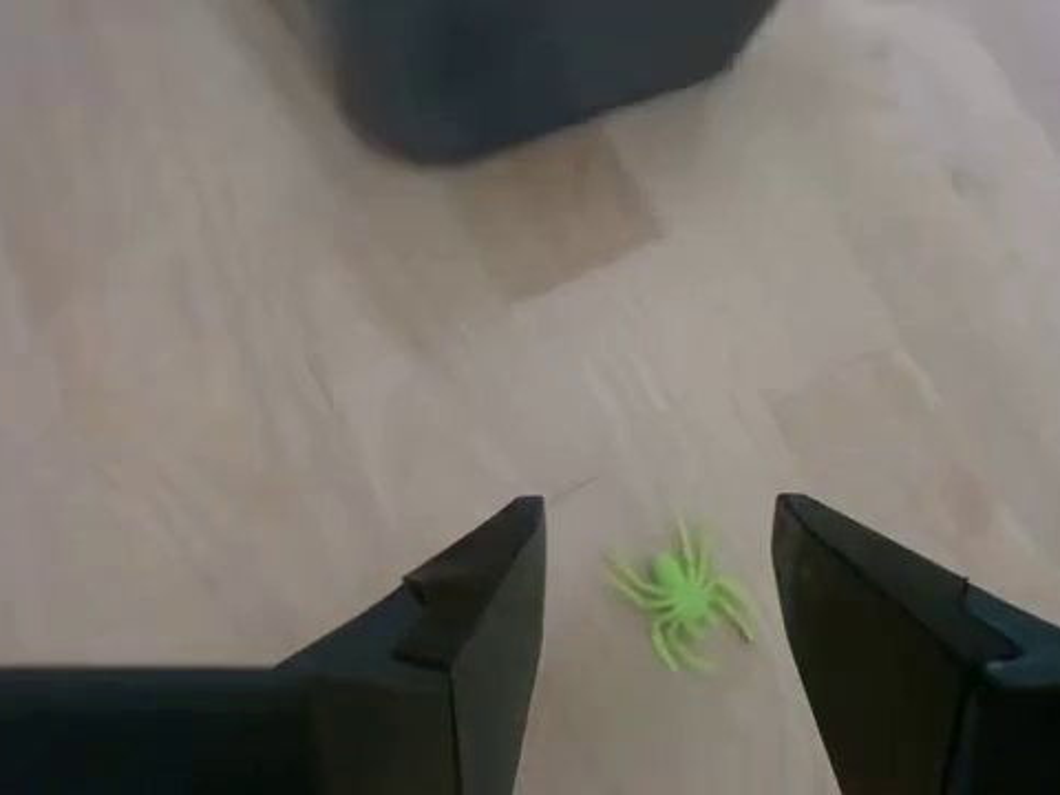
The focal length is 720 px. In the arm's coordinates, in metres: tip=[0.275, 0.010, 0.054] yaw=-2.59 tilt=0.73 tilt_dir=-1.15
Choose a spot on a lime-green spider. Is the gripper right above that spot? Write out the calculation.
Lime-green spider: pixel (681, 597)
Spot straight below the gripper: (594, 577)
Gap right in the picture ≈ 0.021 m
Gap up in the picture ≈ -0.004 m
Picture right, in the arm's axes = (cos(yaw), sin(yaw)) = (cos(-2.59), sin(-2.59)) = (-0.852, -0.524)
Picture up, in the arm's axes = (-sin(yaw), cos(yaw)) = (0.524, -0.852)
Move = gap right * picture right + gap up * picture up = 0.021 * (-0.852, -0.524) + (-0.004) * (0.524, -0.852) = (-0.020, -0.008) m
Goal = tip + move = (0.275, 0.010) + (-0.020, -0.008) = (0.255, 0.002) m
Distance to move = sqrt((-0.020)^2 + (-0.008)^2) = 0.022 m
Lined up (within 0.02 m)? 0.022 >= 0.02, so no
